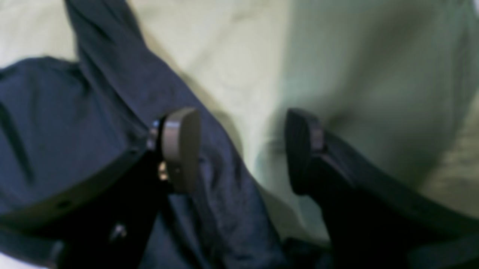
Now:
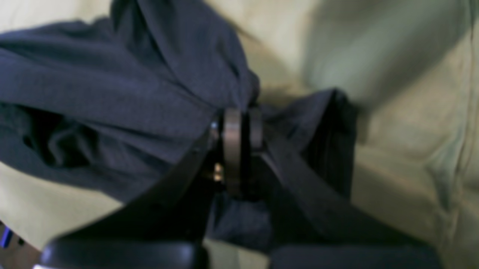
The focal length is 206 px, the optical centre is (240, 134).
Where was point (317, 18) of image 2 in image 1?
[272, 160]
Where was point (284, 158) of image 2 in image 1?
on the gripper
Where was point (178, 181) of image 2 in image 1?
on the gripper
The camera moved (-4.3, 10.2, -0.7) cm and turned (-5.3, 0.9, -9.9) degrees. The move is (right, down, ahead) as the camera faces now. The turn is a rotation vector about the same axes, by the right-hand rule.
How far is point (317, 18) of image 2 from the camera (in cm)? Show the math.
Same point in image 1: (272, 160)
Lens distortion: small
Without the rotation = (272, 160) rotated by (5.3, -0.9, 9.9) degrees = (265, 146)
Shift in y = 146 - 18 = 128 px
Pixels from centre = 146 - 134 = 12 px
Depth = (focal length × move down - pixels from centre × move ahead) / shift = (206 × 10.2 - 12 × (-0.7)) / 128 = (2101.2 - (-8.4)) / 128 = 2109.6 / 128 = 16.5 cm
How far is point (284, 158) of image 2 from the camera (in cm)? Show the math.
Same point in image 1: it moves with the camera, so can't triangulate
Depth ≈ 7.8 cm
